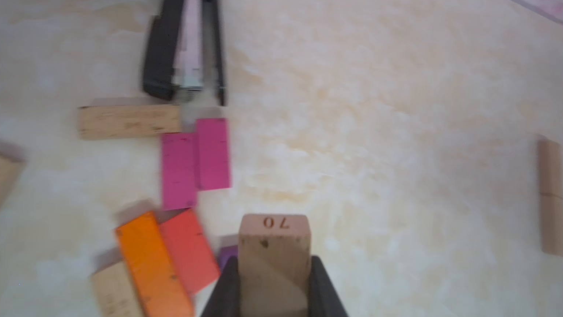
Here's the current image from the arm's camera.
Estimate the distance from the camera to the pink block @ (177, 143). [metres]
roughly 0.212 m
Test: the plain wood block @ (104, 120) width greater than 0.01 m? Yes or no?
yes
Which is nearer in depth, the plain wooden block @ (272, 236) or the plain wood block @ (104, 120)?
the plain wooden block
Judging from the image, how far is the pink block @ (177, 143) from the plain wooden block @ (272, 236), in metres?
roughly 0.153 m
